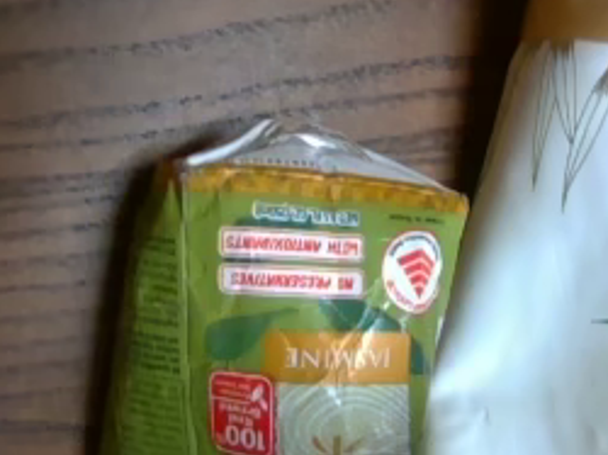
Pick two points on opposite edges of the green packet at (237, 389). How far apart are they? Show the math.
Actual span ≈ 5.6 cm
Edges: (114, 369), (422, 419)
Apparent span = √((422 − 114)² + (419 − 369)²) = 312 px
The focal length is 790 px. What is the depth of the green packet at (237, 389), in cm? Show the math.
Distance = focal length × actual span ÷ apparent span = 790 × 5.6 ÷ 312 = 14.2 cm
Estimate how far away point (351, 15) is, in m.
0.18
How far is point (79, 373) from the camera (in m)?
0.16
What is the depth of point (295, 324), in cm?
13.1
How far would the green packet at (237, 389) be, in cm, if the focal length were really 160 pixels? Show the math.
Distance = focal length × actual span ÷ apparent span = 160 × 5.6 ÷ 312 = 2.9 cm
